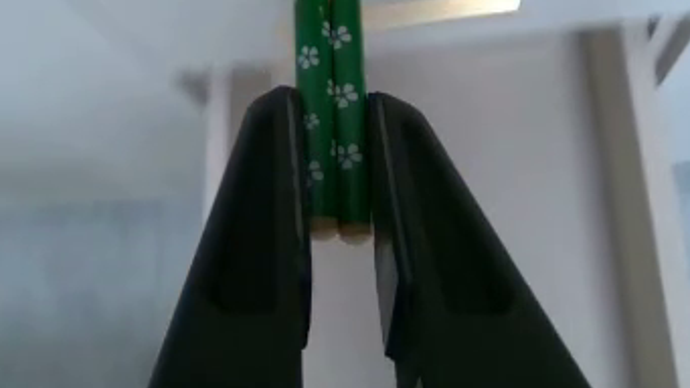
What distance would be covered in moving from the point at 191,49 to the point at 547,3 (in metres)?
0.250

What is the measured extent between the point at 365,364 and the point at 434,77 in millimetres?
294

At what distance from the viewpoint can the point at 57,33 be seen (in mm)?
444

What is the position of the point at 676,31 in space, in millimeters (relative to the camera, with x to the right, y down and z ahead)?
(250, -124, 517)

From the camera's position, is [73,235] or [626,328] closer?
[626,328]

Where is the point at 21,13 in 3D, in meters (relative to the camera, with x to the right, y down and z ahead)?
(-0.213, -0.119, 0.412)

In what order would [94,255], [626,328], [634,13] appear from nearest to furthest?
[634,13] < [626,328] < [94,255]

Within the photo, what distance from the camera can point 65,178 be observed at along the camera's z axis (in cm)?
86.4

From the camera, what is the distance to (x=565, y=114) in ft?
2.211

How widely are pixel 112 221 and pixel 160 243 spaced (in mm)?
104

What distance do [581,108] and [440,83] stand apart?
13.8cm

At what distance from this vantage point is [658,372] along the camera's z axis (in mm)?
543

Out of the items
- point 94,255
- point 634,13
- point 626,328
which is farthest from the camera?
point 94,255

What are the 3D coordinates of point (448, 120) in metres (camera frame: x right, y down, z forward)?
(0.103, -0.076, 0.684)

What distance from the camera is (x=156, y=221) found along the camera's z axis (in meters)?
1.135

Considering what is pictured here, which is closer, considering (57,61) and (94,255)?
(57,61)

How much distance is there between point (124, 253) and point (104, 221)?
72 millimetres

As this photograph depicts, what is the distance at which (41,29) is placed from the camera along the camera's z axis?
1.430 feet

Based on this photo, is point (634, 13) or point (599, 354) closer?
point (634, 13)

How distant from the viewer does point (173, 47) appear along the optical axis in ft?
1.553

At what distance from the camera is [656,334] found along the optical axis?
537 mm

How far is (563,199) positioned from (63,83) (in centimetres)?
47.1

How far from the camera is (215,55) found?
49.1 cm
